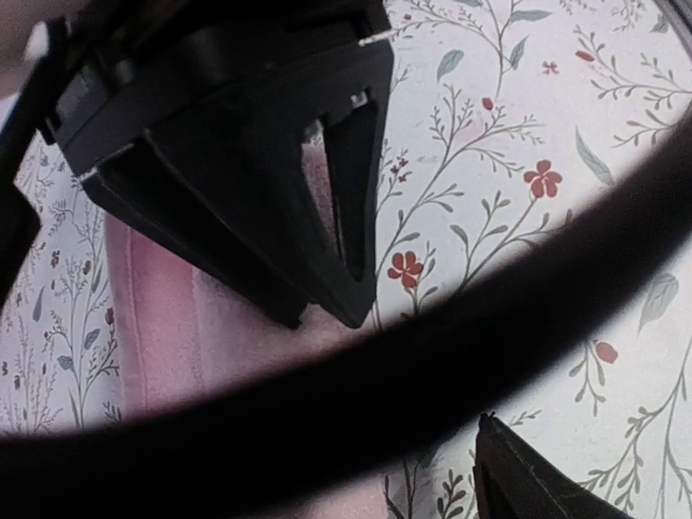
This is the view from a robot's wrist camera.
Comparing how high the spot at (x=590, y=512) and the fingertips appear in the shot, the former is lower.
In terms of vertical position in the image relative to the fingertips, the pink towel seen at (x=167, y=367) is further up.
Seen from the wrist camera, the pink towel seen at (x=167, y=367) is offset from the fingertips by 4 inches left.
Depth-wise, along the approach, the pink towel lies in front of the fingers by 3 inches.
